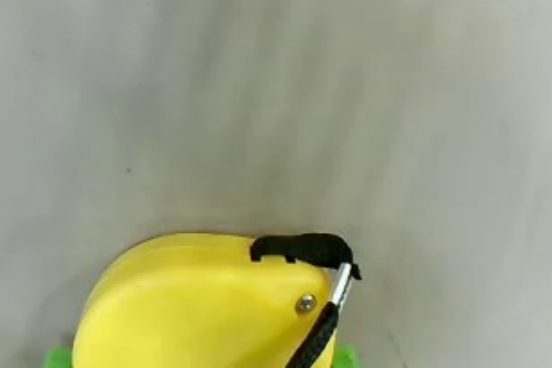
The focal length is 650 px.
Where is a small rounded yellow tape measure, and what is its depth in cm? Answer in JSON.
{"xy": [190, 325], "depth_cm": 12.3}
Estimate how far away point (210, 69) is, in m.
0.13
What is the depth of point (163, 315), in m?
0.12
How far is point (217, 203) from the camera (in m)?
0.14
